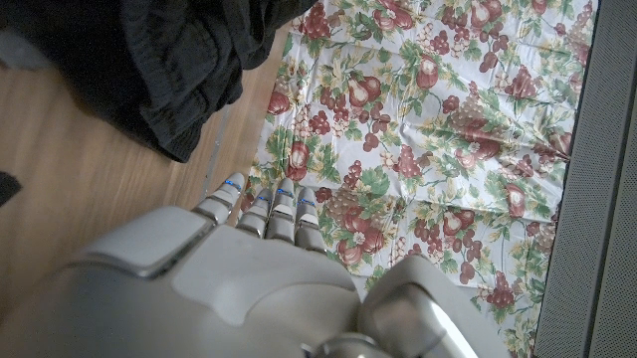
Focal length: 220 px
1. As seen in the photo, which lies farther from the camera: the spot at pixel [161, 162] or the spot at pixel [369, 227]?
the spot at pixel [369, 227]
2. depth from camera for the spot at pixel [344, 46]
roughly 574 mm
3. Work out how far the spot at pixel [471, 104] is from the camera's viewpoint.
roughly 592 mm
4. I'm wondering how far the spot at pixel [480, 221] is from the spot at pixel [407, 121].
roughly 324 mm
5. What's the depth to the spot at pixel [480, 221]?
roughly 608 mm
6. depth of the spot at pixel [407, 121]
roughly 602 mm
